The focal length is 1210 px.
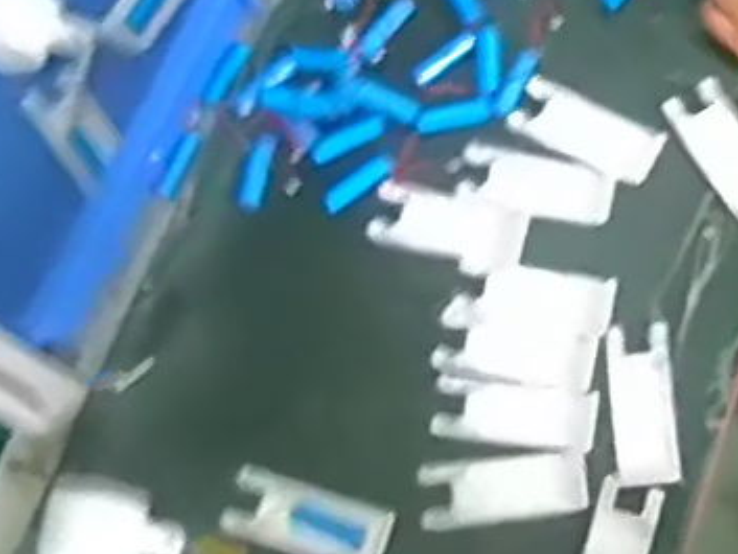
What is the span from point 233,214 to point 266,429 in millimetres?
156

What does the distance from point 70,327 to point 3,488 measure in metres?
0.123

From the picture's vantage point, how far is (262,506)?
31.84 inches

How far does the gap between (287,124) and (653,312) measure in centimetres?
29.5

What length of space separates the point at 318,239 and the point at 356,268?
0.035 m

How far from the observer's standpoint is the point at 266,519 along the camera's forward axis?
808mm

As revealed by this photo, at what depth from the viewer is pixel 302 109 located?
89.7cm

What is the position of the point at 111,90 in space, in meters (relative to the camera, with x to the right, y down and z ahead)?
(-0.183, -0.134, 0.927)

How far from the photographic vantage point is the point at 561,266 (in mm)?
830

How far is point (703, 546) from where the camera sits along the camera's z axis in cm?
157.1

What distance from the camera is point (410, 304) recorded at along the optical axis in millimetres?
843

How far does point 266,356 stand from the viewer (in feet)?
2.816

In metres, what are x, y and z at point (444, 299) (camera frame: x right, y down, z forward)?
(0.052, 0.016, 0.838)

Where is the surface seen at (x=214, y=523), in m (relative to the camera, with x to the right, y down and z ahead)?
(-0.101, 0.164, 0.819)

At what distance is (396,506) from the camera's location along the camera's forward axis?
798 mm

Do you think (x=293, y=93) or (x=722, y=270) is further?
(x=293, y=93)

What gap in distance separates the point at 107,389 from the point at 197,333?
2.78 inches

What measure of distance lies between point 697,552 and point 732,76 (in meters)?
0.872

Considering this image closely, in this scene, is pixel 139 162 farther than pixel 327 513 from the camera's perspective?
Yes

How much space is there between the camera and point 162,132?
0.900 meters
